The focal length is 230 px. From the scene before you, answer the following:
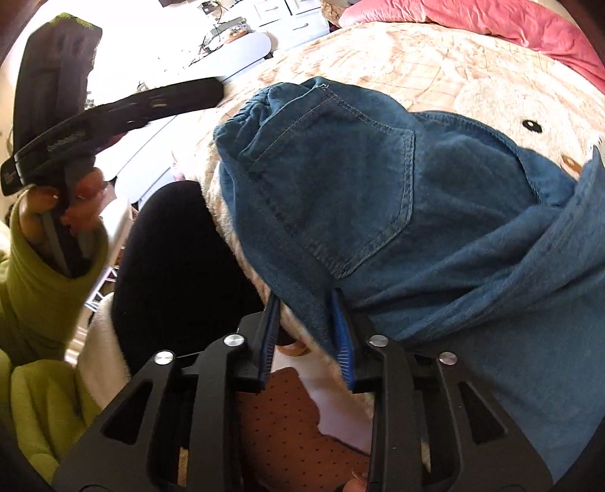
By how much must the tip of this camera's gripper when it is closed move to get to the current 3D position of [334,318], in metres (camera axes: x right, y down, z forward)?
(0.013, -0.001, -0.027)

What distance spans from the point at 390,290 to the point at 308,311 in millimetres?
41

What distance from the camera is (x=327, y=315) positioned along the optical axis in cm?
10.8

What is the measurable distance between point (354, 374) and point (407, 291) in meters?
0.052

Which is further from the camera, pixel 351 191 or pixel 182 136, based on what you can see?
pixel 182 136

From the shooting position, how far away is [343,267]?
0.120 m

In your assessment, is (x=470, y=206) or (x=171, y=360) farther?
(x=470, y=206)

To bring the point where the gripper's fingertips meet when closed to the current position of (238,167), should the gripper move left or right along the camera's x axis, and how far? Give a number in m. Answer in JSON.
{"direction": "left", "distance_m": 0.040}

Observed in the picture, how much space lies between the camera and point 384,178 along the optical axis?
0.402 ft

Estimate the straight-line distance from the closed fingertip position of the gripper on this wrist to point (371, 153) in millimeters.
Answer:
99

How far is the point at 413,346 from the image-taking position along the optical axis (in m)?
0.094

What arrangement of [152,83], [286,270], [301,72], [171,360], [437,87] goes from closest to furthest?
[171,360] → [286,270] → [437,87] → [301,72] → [152,83]

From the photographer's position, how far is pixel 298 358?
0.569 metres

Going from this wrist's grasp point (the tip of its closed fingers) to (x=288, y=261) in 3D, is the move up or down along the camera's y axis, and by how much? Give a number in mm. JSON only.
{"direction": "up", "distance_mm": 26}

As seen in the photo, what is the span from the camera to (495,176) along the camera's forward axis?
10.1 cm

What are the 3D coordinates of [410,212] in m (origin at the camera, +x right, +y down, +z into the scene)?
(0.054, -0.014, 0.108)

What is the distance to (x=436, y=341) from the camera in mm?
90

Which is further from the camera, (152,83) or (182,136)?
(152,83)

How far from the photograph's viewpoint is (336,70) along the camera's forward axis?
299 millimetres

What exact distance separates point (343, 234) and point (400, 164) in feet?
0.172

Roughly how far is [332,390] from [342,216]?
1.758ft

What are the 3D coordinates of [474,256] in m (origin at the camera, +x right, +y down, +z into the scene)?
(0.081, 0.007, 0.088)

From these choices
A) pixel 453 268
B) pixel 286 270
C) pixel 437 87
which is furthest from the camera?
pixel 437 87

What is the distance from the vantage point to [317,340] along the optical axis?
103mm

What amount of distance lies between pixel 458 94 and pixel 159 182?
4.349ft

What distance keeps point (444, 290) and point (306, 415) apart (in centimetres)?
29.4

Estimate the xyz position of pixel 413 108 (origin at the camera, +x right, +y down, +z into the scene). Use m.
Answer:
(0.109, -0.130, 0.181)
